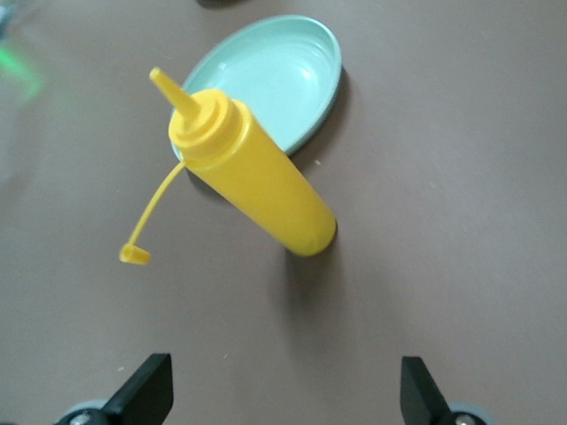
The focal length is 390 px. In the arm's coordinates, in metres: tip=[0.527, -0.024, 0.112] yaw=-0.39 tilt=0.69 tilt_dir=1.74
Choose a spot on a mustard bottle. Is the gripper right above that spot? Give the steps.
Mustard bottle: pixel (227, 149)
Going straight down, the gripper lands at: (368, 381)
Error right in the image ≈ -0.026 m
Error up in the image ≈ 0.104 m
Image right, in the arm's axes = (cos(yaw), sin(yaw)) = (cos(-0.39), sin(-0.39)) = (0.925, -0.380)
Image up, in the arm's axes = (-sin(yaw), cos(yaw)) = (0.380, 0.925)
Move = error right · image right + error up · image up = -0.026 · (0.925, -0.380) + 0.104 · (0.380, 0.925) = (0.015, 0.106) m
Target = tip + move = (0.527, -0.024) + (0.015, 0.106) = (0.542, 0.082) m
Distance to move = √(0.015² + 0.106²) = 0.107 m
Lined up (within 0.02 m)? 0.107 ≥ 0.02, so no
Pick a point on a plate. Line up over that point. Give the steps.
Plate: pixel (278, 65)
Going straight down, the gripper lands at: (368, 381)
Error right in the image ≈ -0.075 m
Error up in the image ≈ 0.321 m
Image right, in the arm's axes = (cos(yaw), sin(yaw)) = (cos(-0.39), sin(-0.39)) = (0.925, -0.380)
Image up, in the arm's axes = (-sin(yaw), cos(yaw)) = (0.380, 0.925)
Move = error right · image right + error up · image up = -0.075 · (0.925, -0.380) + 0.321 · (0.380, 0.925) = (0.053, 0.325) m
Target = tip + move = (0.527, -0.024) + (0.053, 0.325) = (0.580, 0.301) m
Distance to move = √(0.053² + 0.325²) = 0.329 m
Lined up to begin with (within 0.02 m)? 0.329 ≥ 0.02, so no
